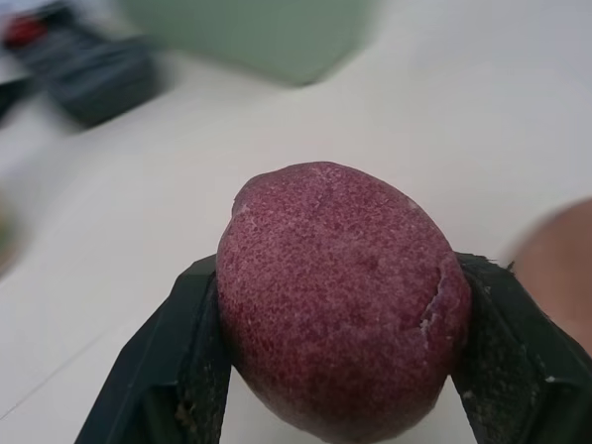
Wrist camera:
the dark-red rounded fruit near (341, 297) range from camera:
64 millimetres.
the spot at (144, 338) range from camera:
65 millimetres.
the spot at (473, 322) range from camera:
72 millimetres.
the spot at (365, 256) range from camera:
68 millimetres.
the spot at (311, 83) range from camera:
298 millimetres.
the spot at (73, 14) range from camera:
387 millimetres.
